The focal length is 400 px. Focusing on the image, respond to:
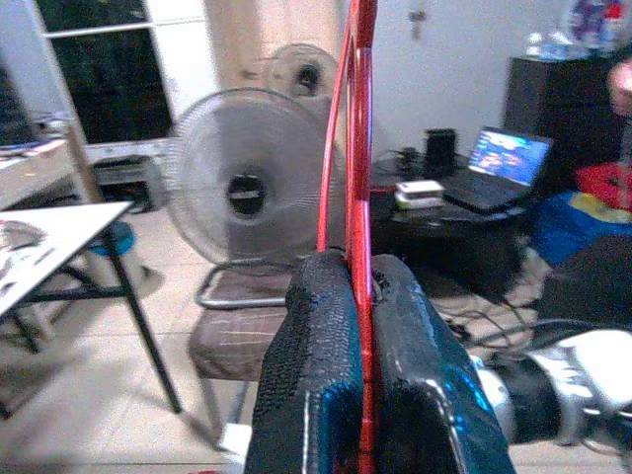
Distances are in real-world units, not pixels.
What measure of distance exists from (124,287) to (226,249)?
0.305m

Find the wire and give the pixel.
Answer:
(362, 197)

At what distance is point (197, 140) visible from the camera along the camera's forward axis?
0.912m

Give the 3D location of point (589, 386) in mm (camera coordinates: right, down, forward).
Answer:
(194, 106, 288)

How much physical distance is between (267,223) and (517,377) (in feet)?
2.454

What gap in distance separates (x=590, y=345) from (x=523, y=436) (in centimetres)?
9.0

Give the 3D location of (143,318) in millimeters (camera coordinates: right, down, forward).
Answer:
(-500, 223, 1128)

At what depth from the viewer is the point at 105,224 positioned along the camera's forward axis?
0.911 meters

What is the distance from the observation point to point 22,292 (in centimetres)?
69.1

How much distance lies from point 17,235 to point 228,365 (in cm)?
54.5

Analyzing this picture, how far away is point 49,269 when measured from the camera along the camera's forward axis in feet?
2.512

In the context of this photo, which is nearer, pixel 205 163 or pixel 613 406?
pixel 613 406

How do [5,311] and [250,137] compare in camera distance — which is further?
[250,137]

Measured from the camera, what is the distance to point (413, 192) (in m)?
1.519

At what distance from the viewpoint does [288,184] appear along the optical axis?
93.4 cm

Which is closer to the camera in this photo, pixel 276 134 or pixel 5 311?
pixel 5 311

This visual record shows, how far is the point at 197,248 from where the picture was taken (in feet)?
3.353

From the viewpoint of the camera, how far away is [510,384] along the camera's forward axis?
0.949 feet
